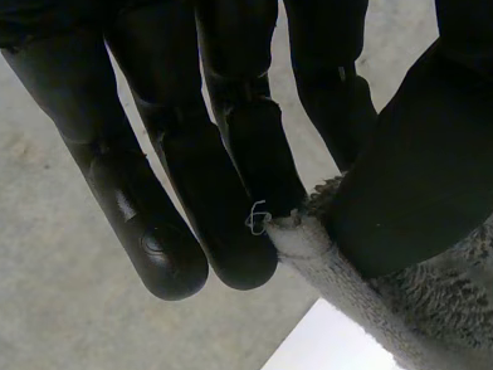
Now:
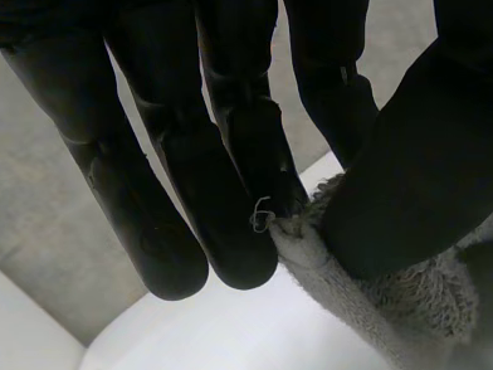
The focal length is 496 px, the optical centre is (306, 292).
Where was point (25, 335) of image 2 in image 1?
out of view
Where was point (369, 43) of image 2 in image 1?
hidden
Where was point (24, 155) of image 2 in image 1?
out of view
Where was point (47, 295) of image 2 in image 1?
out of view
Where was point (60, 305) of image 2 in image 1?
out of view
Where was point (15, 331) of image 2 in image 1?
out of view
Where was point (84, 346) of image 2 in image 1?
out of view
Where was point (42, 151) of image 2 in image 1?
out of view
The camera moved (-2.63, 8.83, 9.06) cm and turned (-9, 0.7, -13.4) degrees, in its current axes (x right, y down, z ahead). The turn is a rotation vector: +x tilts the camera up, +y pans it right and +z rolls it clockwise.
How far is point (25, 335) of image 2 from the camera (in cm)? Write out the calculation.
Match in image 1: out of view, so can't triangulate
Estimated depth ≈ 51.8 cm
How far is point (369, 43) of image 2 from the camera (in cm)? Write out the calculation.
Match in image 1: hidden, so can't triangulate
Estimated depth ≈ 58.0 cm
